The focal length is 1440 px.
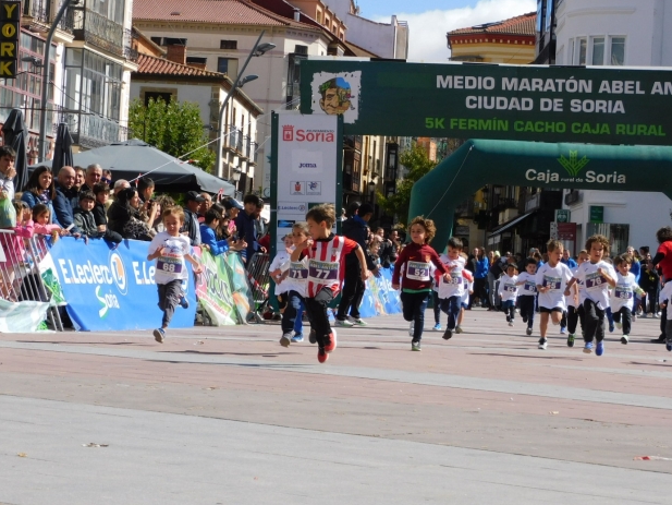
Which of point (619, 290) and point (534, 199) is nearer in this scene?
point (619, 290)

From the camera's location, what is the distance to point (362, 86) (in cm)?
2447

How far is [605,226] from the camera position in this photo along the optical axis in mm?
55413

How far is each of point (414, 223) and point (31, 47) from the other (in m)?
33.9

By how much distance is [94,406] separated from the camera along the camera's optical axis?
30.9 feet

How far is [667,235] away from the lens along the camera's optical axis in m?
25.2

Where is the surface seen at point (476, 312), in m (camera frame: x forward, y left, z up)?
(42.32, -4.14, -1.77)

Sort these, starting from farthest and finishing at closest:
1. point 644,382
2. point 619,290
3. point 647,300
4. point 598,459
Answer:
point 647,300 → point 619,290 → point 644,382 → point 598,459

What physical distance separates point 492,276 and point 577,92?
24.3 metres

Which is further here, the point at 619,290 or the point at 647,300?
the point at 647,300

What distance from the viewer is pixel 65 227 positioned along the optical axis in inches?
698

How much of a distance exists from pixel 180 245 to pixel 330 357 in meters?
2.34

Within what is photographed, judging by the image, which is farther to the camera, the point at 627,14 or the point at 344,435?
the point at 627,14

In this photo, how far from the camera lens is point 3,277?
1630 centimetres

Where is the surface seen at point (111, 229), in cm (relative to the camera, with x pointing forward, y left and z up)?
(1891, 295, 30)

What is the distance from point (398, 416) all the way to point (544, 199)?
189 ft

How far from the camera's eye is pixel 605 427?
1018cm

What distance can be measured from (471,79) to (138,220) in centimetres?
755

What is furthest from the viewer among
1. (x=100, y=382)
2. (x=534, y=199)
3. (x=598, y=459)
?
(x=534, y=199)

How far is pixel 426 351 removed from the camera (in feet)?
58.7

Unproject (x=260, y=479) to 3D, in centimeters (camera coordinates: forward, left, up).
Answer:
(676, 35, -106)

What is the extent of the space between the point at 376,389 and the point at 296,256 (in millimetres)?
3154

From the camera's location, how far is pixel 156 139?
71.2m
